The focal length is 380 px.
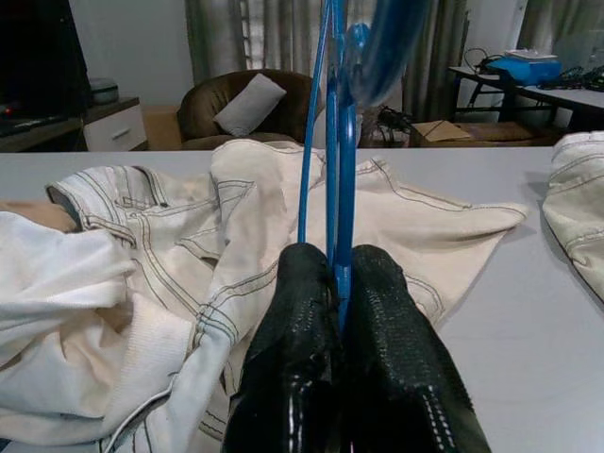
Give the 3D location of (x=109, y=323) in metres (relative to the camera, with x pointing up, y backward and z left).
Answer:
(-0.052, -0.205, 0.103)

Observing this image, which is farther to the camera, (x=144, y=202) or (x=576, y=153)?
(x=576, y=153)

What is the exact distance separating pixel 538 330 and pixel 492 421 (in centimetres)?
9.4

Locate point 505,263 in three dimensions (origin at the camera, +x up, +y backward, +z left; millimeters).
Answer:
(-34, -350, -186)

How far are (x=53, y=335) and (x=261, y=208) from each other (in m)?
0.18

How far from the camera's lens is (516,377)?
0.775ft

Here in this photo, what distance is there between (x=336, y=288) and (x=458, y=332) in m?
0.23

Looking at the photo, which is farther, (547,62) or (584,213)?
(547,62)

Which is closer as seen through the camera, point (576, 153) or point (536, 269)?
point (536, 269)

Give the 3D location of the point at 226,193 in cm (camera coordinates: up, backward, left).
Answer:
(3.0, -35.3, 6.9)

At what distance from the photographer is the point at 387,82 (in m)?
0.06

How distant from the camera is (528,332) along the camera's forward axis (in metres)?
0.27

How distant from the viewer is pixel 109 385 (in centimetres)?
18.8

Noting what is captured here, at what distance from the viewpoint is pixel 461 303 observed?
0.988ft

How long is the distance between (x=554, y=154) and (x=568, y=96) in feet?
2.73

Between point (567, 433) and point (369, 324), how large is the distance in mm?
210

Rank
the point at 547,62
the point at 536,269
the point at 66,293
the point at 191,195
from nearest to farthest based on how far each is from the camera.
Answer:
the point at 66,293, the point at 536,269, the point at 191,195, the point at 547,62

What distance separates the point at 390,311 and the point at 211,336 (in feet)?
0.47

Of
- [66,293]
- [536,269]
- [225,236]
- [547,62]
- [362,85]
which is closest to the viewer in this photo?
[362,85]

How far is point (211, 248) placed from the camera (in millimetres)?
345

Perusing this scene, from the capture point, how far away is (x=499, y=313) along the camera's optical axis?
0.950 feet

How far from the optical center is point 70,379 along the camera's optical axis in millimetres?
184

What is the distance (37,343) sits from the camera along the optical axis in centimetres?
18.4
